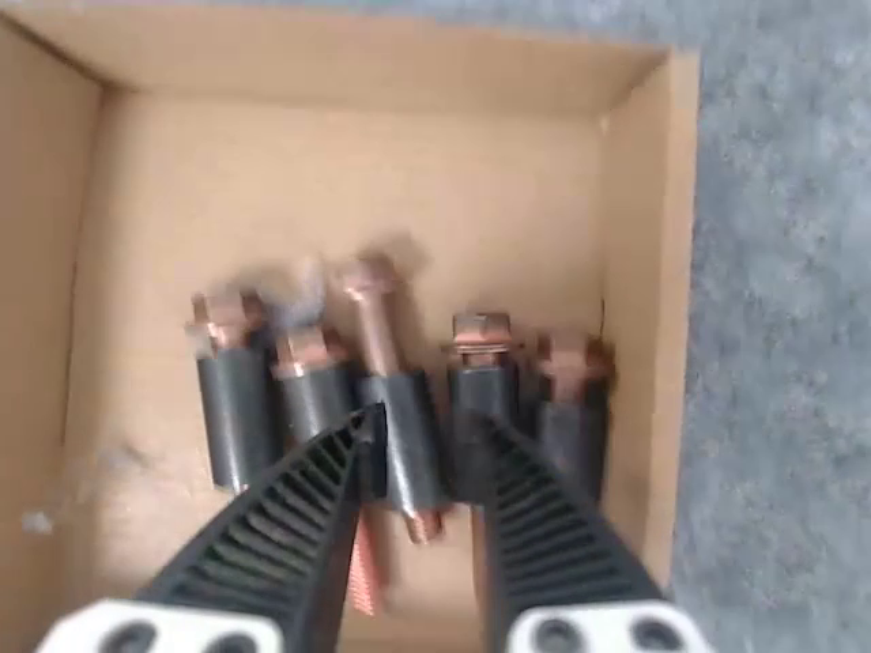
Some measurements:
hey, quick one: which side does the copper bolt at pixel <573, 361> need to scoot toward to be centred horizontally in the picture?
left
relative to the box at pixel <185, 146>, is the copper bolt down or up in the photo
down
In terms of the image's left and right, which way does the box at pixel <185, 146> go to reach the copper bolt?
right
